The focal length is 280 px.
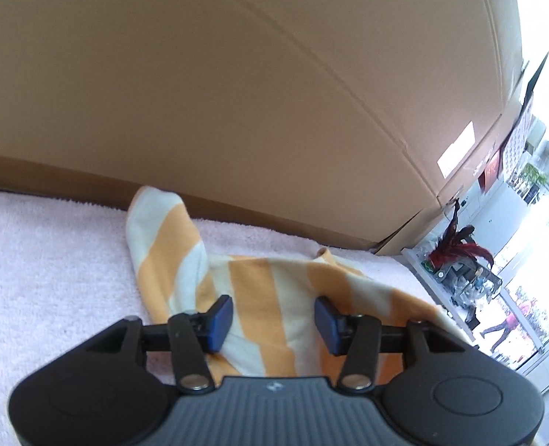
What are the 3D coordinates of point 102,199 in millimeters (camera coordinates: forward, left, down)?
(162, 118, -18)

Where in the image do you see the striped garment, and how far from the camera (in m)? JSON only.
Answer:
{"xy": [257, 296], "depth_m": 0.156}

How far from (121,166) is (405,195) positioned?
1.182 feet

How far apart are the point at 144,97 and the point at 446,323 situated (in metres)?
0.184

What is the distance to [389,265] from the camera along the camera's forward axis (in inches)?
17.91

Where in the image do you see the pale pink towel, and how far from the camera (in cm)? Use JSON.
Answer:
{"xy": [48, 270], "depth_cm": 10.2}

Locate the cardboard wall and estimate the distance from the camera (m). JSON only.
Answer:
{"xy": [232, 101], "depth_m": 0.162}

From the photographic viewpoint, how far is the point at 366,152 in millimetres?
256

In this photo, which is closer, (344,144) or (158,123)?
(158,123)

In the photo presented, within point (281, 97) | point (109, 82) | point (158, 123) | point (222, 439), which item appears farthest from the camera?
point (281, 97)

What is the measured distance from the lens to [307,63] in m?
0.160

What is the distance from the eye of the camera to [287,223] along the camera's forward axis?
11.60 inches

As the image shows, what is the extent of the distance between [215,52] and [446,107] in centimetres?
26.5

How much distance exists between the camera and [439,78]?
0.707 feet

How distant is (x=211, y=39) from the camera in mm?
125

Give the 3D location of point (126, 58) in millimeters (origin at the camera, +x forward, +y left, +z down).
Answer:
(111, 78, -88)

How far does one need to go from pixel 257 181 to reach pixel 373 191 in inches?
6.52

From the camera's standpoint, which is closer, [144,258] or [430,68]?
[144,258]

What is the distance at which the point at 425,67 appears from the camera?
0.648ft

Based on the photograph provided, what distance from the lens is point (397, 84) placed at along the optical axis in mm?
202
